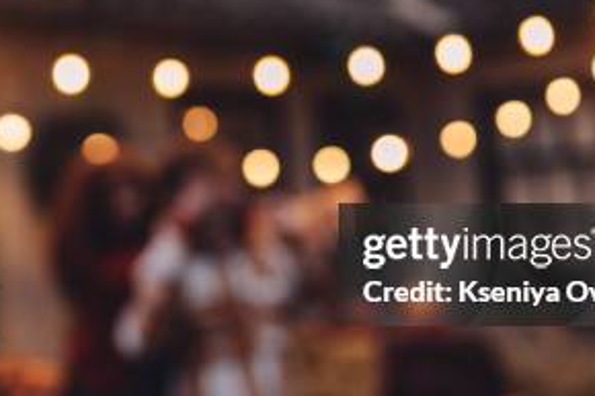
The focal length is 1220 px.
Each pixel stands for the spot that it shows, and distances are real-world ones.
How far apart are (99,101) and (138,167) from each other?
7.62 feet

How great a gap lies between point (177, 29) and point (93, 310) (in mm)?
3003

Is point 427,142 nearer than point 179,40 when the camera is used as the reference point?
No

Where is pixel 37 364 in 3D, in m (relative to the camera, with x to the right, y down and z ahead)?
(-1.25, 0.80, 5.90)

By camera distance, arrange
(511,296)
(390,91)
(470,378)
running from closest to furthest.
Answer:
(511,296), (470,378), (390,91)

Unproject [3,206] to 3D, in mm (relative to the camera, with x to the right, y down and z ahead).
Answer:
(-1564, 45, 6425)

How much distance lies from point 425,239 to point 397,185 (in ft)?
24.0

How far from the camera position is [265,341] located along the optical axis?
160 inches

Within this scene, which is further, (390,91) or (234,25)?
(390,91)

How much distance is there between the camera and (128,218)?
4.67 metres

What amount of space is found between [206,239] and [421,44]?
453 cm

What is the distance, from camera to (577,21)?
7886mm

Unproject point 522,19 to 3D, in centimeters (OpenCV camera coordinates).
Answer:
(144, -114, 786)

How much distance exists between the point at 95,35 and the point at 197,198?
3.14m

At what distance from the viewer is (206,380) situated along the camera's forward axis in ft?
13.1

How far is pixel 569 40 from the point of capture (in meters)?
8.25

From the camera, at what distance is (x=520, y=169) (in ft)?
28.9

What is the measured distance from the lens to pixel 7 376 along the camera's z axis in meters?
5.46

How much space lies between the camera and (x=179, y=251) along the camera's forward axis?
401cm

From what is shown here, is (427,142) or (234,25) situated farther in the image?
(427,142)

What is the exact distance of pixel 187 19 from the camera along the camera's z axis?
6.69 meters

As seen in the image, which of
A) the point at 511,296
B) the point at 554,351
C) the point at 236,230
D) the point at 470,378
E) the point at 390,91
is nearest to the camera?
the point at 511,296

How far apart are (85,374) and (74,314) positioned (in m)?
0.24
